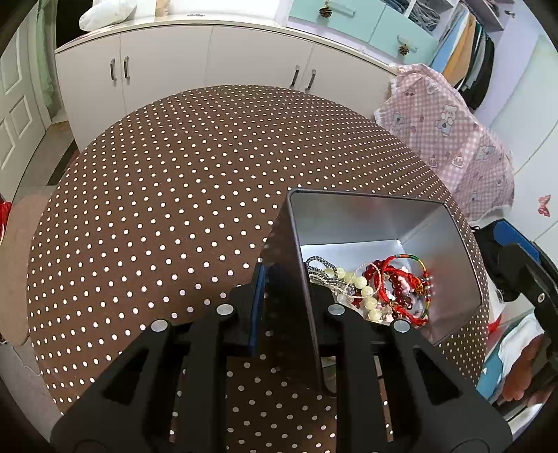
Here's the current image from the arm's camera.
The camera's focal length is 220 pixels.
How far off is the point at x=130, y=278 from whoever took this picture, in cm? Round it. 11 cm.
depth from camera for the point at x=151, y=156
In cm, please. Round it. It's about 17 cm away.
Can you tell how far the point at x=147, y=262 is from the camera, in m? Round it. That's 0.12 m.
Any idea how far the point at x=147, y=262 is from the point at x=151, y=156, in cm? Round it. approx 11 cm
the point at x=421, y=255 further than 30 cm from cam No
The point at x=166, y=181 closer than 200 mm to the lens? Yes
